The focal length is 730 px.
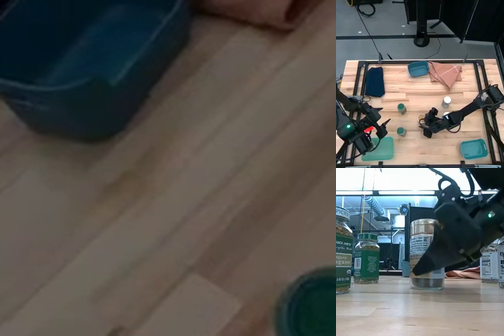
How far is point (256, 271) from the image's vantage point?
42.5cm

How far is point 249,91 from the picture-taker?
525 mm

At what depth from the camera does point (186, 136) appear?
20.25 inches

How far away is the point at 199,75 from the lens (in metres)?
0.550

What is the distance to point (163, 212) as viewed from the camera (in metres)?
0.475

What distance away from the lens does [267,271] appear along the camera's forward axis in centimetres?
42.2

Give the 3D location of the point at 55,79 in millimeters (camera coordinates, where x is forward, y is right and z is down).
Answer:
(588, -79, -64)

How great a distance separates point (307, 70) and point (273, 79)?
0.025 m

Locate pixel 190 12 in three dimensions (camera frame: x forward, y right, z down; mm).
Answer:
(599, 21, -121)

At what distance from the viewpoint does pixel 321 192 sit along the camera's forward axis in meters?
0.447

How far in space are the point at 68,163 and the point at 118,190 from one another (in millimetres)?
48

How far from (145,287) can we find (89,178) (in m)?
0.102

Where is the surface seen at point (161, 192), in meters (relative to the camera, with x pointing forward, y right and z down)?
(0.487, -0.003, 0.017)

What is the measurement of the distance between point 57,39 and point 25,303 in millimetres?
222

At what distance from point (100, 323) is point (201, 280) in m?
0.063

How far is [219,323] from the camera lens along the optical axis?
0.410m

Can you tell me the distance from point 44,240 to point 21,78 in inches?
5.49

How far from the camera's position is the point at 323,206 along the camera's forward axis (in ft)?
1.444
